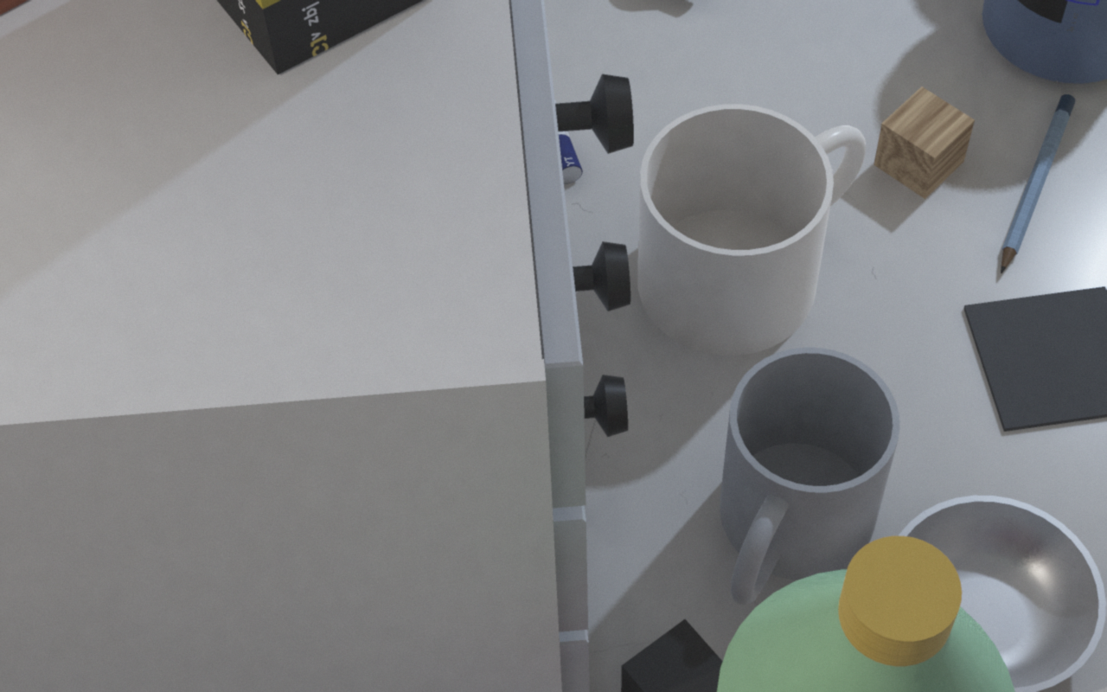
**Between the tile @ (1044,356) and the mug @ (810,444), what's the distance? Tell me briefly.**
roughly 12.5 centimetres

**Depth to the tile @ (1044,356), please. Tell me briefly.**
Maybe 87.2 centimetres.

**What's the distance between the surface at (1039,188) and the bowl @ (1020,583)? Tell me briefly.**
Estimated: 22.3 centimetres.

**Of the surface at (377,635) and the bowl @ (1020,583), which lies nearer to the camera? Tell me briefly.**
The surface at (377,635) is nearer the lens.

